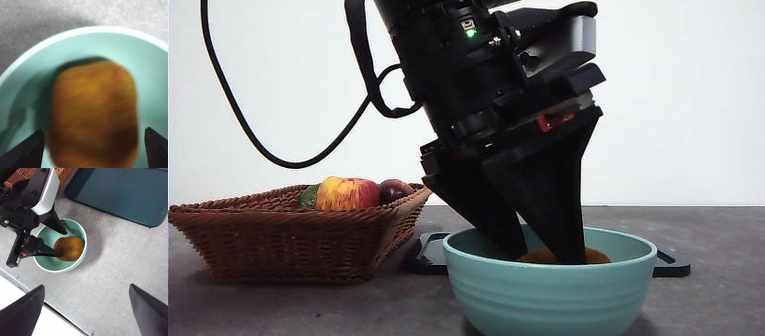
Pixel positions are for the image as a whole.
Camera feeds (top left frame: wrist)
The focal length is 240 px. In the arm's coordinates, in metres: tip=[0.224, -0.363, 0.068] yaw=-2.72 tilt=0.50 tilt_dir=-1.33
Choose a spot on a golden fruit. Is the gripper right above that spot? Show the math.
Golden fruit: pixel (92, 109)
Spot straight below the gripper: (97, 135)
Error right in the picture ≈ -0.003 m
Error up in the picture ≈ 0.013 m
Picture right, in the arm's axes = (cos(yaw), sin(yaw)) = (cos(-2.72), sin(-2.72)) = (-0.912, -0.409)
Picture up, in the arm's axes = (-sin(yaw), cos(yaw)) = (0.409, -0.912)
Move = error right * picture right + error up * picture up = -0.003 * (-0.912, -0.409) + 0.013 * (0.409, -0.912) = (0.008, -0.011) m
Goal = tip + move = (0.224, -0.363) + (0.008, -0.011) = (0.232, -0.374) m
Length of the move = sqrt(0.008^2 + (-0.011)^2) = 0.014 m
Lined up (within 0.02 m)? 0.014 < 0.02, so yes
